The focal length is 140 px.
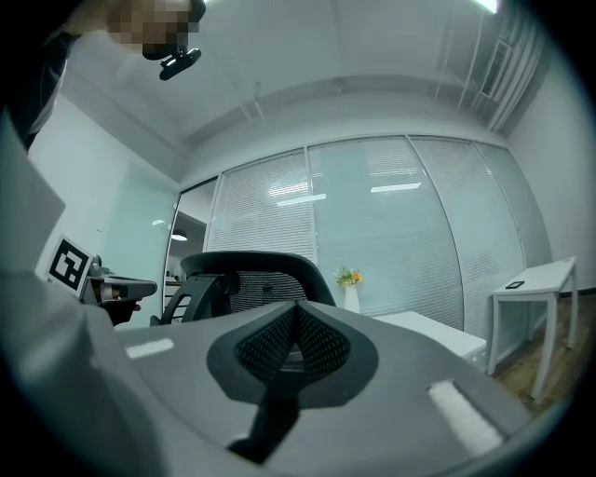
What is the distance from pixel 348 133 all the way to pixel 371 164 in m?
0.482

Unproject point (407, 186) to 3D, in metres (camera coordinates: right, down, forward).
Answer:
(0.880, -0.395, 0.943)

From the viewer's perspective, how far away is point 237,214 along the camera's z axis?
1.321 meters

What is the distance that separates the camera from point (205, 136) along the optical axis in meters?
1.928

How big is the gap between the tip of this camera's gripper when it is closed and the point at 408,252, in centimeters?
104.6

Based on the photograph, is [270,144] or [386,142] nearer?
[386,142]

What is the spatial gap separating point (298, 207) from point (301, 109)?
161.2cm

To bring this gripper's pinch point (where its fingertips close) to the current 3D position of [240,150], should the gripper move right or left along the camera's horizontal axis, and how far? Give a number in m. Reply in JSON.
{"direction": "left", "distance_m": 0.765}

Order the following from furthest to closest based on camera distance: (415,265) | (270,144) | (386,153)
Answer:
(270,144)
(386,153)
(415,265)

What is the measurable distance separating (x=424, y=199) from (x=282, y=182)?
1.234 m

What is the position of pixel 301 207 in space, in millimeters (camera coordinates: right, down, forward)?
(19, -233, 1146)

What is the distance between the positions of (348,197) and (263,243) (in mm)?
786

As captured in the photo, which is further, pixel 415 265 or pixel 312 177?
pixel 312 177

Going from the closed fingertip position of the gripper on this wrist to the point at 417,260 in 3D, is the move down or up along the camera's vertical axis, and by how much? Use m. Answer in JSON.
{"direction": "down", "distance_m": 0.118}

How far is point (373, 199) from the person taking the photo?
0.994 metres

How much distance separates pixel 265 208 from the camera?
49.04 inches

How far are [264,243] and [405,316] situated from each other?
115.3 centimetres

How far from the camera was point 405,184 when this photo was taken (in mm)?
951

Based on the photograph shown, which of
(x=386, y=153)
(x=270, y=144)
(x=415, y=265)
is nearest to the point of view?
(x=415, y=265)

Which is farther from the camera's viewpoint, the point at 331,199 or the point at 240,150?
the point at 240,150

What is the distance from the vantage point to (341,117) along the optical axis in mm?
1348

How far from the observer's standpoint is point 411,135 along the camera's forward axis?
1.050m

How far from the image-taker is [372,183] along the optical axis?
3.393ft

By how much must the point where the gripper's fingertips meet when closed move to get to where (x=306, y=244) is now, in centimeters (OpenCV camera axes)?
(6.6, 1.5, 93.2)

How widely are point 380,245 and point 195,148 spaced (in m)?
3.357

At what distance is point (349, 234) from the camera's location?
974mm

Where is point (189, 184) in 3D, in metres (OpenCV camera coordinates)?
(-1.661, -0.768, 1.755)
